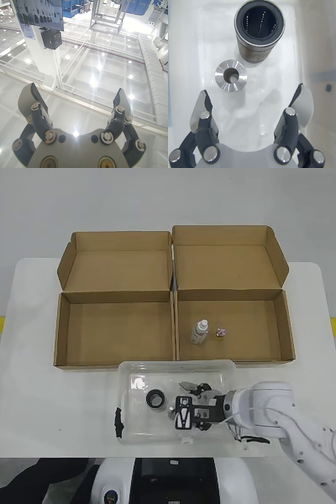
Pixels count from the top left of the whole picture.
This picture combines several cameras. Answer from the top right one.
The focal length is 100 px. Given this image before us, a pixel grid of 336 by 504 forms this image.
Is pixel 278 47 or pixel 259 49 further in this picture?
pixel 278 47

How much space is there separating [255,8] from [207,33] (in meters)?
0.099

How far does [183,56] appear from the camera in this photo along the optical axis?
154 mm

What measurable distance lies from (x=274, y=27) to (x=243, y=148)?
181mm

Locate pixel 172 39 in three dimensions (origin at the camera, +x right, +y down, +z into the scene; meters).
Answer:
(-0.130, -0.073, 0.154)

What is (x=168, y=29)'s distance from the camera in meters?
0.154

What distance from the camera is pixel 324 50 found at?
0.375ft

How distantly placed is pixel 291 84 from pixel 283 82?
0.046ft

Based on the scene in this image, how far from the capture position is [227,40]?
161 mm

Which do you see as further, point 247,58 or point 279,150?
point 247,58

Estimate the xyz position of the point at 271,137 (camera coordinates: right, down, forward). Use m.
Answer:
(0.032, 0.091, 0.161)

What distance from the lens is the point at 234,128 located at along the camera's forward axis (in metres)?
0.159

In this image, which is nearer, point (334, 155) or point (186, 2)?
point (334, 155)

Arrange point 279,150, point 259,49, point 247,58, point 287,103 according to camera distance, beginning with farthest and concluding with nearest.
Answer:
point 287,103
point 247,58
point 259,49
point 279,150

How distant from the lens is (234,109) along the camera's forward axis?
0.522ft

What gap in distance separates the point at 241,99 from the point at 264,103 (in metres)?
0.039

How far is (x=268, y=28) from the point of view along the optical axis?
109 millimetres

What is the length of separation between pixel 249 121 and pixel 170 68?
154 mm

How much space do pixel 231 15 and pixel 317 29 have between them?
0.441ft

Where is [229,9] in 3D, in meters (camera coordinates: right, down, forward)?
(-0.038, -0.126, 0.162)

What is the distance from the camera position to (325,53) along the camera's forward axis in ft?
0.369

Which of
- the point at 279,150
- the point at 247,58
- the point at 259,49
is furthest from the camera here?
the point at 247,58

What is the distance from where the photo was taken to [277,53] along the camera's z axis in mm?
164
